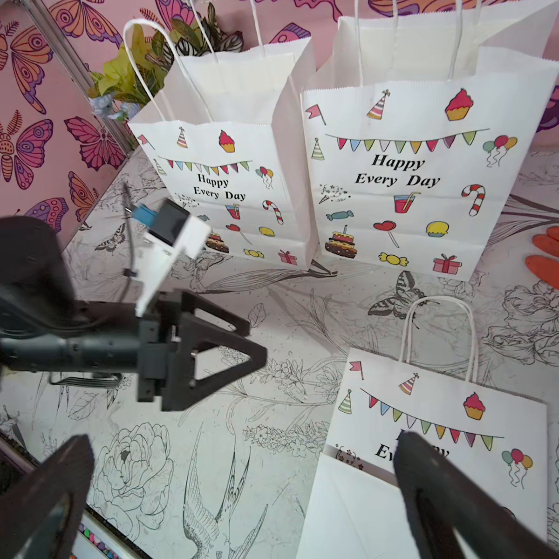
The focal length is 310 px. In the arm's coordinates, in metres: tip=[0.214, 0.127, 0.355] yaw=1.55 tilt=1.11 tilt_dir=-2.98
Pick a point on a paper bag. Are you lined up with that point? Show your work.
Paper bag: pixel (217, 131)
Spot straight below the gripper: (343, 498)
Error right in the image ≈ -0.061 m
Error up in the image ≈ 0.312 m
Image right, in the arm's axes = (cos(yaw), sin(yaw)) = (cos(1.55), sin(1.55)) = (0.021, 1.000)
Image up, in the arm's axes = (-sin(yaw), cos(yaw)) = (-1.000, 0.021)
Move = error right × image right + error up × image up = -0.061 × (0.021, 1.000) + 0.312 × (-1.000, 0.021) = (-0.313, -0.054) m
Target = tip + move = (0.214, 0.127) + (-0.313, -0.054) = (-0.099, 0.073) m
Length of the move = √((-0.313)² + (-0.054)²) = 0.318 m
Lined up (within 0.02 m)? 0.318 ≥ 0.02, so no
